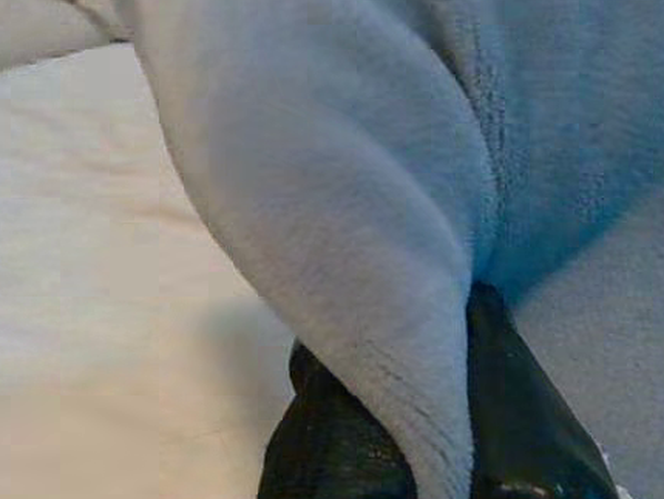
depth at the spot at (132, 336): 16 in
nearer of the spot at (606, 10) and the spot at (179, 371): the spot at (606, 10)
the spot at (391, 8) / the spot at (132, 336) distance: 14 in
the spot at (372, 215) to the spot at (606, 10) dist: 2 in
straight-line distance the spot at (304, 196) to the spot at (179, 371): 13 in
